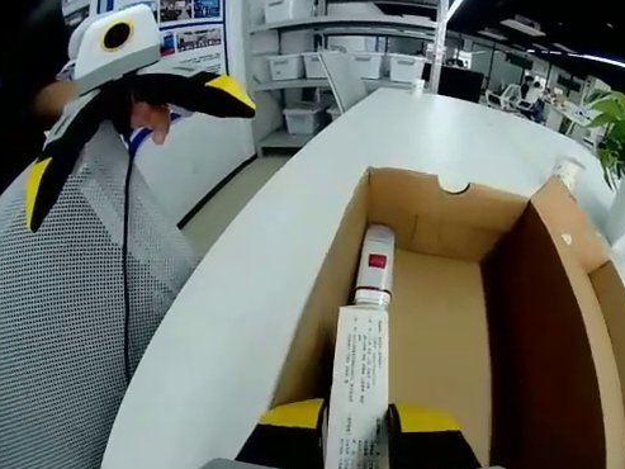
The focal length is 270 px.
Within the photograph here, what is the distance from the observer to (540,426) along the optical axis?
82mm

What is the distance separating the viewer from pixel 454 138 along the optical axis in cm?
56.1

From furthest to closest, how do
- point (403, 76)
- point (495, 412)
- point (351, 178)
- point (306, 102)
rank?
point (306, 102), point (403, 76), point (351, 178), point (495, 412)

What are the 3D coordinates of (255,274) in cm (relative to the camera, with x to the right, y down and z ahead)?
(-5.7, 3.8, 25.8)

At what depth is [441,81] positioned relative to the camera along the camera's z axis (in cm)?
198.3

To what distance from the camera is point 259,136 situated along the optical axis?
230.7 centimetres

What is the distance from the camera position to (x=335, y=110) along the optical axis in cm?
218.2

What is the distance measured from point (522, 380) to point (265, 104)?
2.549 metres

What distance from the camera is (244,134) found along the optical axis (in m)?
2.115

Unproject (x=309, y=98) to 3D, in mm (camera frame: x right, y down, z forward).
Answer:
(-80, -1443, 2570)

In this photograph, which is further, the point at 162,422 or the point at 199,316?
the point at 199,316

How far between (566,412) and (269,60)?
98.12 inches

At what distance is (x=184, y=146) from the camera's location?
1572 mm

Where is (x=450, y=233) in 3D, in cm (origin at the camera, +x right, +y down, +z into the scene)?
(13.2, -0.4, 23.3)

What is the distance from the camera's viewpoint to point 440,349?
0.576ft

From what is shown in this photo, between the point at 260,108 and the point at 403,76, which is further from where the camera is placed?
the point at 260,108

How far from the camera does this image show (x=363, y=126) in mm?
614

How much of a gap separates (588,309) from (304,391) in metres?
0.184

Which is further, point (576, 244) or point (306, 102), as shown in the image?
point (306, 102)

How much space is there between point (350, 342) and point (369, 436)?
4.7cm

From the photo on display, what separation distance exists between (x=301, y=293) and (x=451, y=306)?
0.136m

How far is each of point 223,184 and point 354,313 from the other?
2095 millimetres

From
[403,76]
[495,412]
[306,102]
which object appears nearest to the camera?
[495,412]
